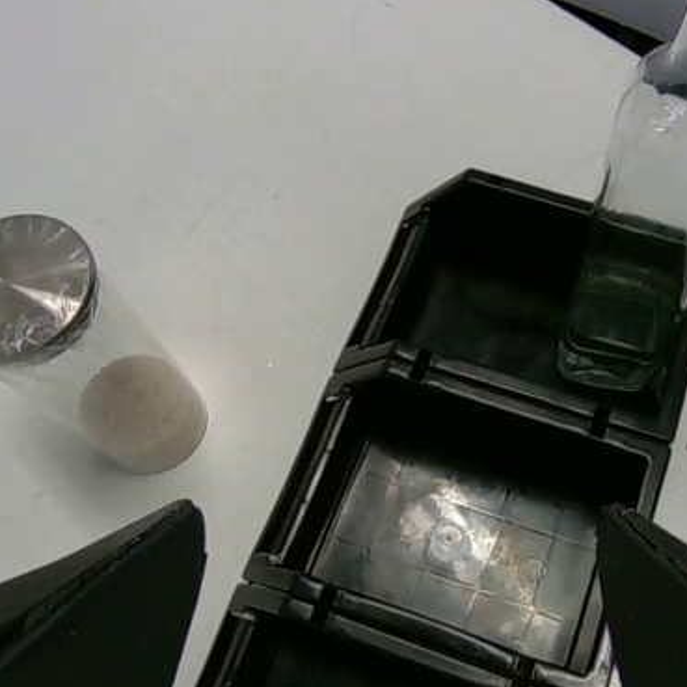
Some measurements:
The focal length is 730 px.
Q: What's the approach-axis offset to the black tray seen at (x=473, y=287) from the fingertips? Answer in centimeters. Roughly is fine. Reply in plain English.
A: Around 28 centimeters forward.
Q: Relative to where the hand is now, is the black tray seen at (x=473, y=287) left or right? Reply in plain English.
A: I'm going with right.
